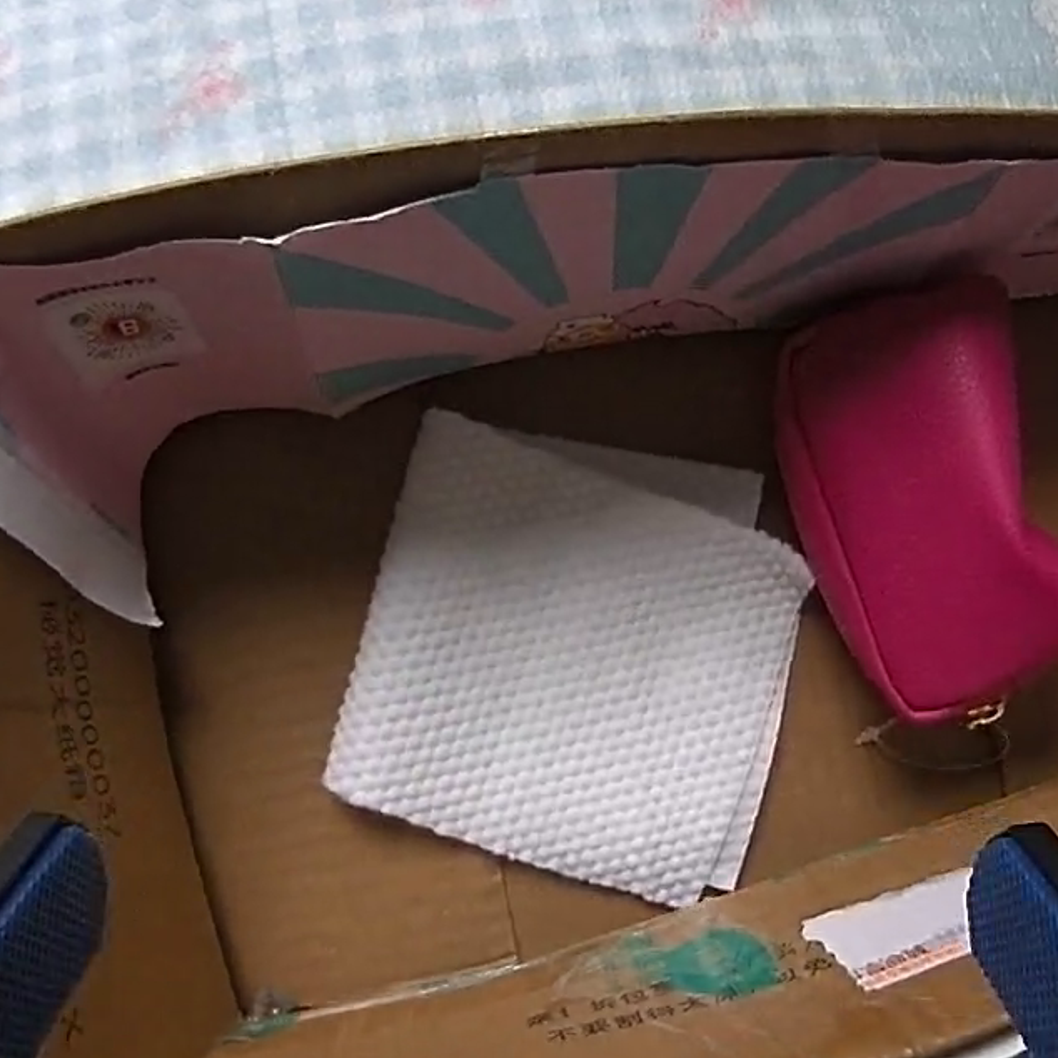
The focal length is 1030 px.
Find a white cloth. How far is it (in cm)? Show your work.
Location: (573, 661)
Endpoints: (373, 604), (778, 725)
Apparent span = √((778 − 373)² + (725 − 604)²) = 423 px
Actual span ≈ 10.5 cm
Depth = focal length × actual span ÷ apparent span = 1030 × 10.5 ÷ 423 = 25.6 cm
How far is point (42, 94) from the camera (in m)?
0.272
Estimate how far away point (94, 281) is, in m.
0.181
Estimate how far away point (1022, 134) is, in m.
0.188
